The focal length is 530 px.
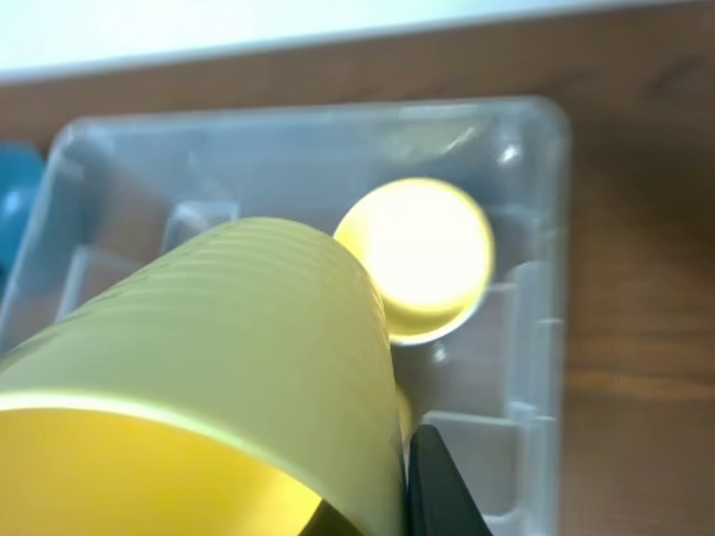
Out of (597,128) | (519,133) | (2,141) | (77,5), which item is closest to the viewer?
(519,133)

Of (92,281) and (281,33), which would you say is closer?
(92,281)

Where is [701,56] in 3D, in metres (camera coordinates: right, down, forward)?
(0.288, -0.177, 0.425)

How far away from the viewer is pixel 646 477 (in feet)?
1.148

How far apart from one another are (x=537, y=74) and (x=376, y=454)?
1.534 ft

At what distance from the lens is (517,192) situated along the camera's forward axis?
41.9cm

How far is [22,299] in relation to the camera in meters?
0.402

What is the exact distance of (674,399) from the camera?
0.358 m

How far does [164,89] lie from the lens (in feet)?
1.991

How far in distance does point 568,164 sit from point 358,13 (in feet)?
0.831

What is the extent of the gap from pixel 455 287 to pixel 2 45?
610 millimetres

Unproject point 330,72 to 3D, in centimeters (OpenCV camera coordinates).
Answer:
(-2.6, -19.7, 54.2)

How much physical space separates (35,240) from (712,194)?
0.514 meters

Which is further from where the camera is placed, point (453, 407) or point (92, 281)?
point (92, 281)

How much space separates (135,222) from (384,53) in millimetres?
285

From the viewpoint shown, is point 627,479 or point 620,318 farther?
point 620,318

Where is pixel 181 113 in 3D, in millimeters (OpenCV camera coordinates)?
(-188, -166, 588)

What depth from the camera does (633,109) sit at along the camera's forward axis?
0.430 m

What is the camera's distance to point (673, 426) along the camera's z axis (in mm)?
354

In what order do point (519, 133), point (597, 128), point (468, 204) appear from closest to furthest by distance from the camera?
point (519, 133), point (468, 204), point (597, 128)

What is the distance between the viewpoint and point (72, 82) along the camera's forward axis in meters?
0.659

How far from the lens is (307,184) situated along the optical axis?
1.414ft
